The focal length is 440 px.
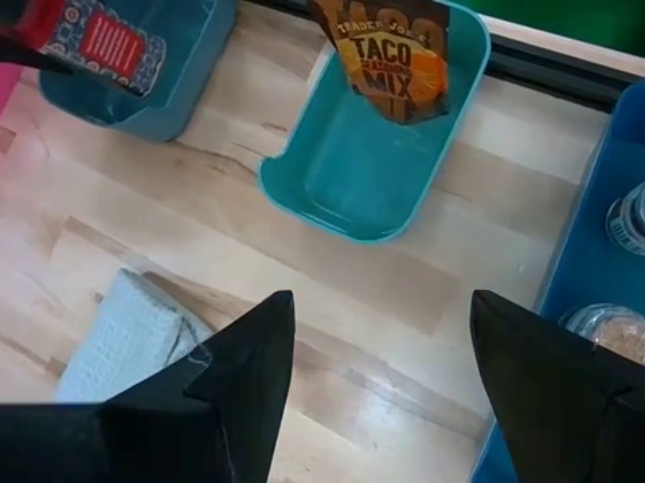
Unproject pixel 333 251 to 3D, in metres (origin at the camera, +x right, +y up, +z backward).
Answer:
(0.009, -0.007, -0.319)

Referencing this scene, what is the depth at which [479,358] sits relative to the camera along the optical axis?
3.89 inches

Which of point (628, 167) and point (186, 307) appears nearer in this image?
point (628, 167)

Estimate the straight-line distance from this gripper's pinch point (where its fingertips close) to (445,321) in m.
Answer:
0.196

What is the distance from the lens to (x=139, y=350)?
0.318 metres

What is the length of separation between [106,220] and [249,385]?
0.354 meters

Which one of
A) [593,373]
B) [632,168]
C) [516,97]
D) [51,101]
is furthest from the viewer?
[51,101]

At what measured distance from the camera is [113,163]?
0.386m

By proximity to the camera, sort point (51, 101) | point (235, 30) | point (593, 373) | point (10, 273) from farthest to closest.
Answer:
1. point (10, 273)
2. point (235, 30)
3. point (51, 101)
4. point (593, 373)

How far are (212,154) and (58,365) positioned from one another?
21.5cm

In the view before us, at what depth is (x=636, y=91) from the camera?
216mm

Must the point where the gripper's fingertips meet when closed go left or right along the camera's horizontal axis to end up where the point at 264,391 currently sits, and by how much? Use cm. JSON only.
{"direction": "left", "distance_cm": 2.8}

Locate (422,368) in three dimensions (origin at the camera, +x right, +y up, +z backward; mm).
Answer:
(67, -85, -290)

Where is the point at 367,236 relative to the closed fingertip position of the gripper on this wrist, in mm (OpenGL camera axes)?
(10, 21, -162)

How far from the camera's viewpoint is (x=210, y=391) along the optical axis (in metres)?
0.062

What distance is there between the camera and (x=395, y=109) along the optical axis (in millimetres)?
298

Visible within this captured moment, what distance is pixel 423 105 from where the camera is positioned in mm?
282

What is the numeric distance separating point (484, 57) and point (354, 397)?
9.13 inches

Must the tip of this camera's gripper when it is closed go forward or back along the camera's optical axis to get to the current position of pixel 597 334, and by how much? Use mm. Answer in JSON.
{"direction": "forward", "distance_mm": 102}

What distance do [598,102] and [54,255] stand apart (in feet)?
1.443

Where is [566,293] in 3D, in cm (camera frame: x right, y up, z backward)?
(15.6, -3.3, -26.9)

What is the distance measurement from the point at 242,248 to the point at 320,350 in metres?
0.098

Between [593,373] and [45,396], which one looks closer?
[593,373]

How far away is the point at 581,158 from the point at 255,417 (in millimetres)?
286

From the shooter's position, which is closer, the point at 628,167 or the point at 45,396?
the point at 628,167

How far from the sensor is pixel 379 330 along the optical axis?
0.987 feet

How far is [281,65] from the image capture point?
0.352 m
